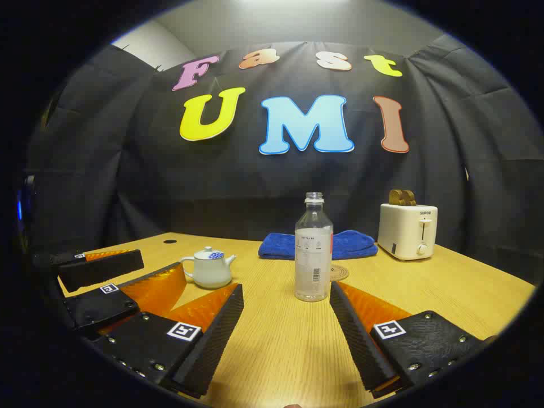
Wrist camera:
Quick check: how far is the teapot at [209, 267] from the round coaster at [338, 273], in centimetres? 27.3 centimeters
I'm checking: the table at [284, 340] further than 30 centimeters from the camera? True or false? False
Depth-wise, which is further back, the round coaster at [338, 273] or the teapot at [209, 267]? The round coaster
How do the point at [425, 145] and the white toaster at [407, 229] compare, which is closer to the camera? The white toaster at [407, 229]
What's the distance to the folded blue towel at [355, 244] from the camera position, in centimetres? 47.4 centimeters
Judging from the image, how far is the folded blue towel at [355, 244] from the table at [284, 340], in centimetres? 39.2 centimeters
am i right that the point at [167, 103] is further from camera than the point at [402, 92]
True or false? True
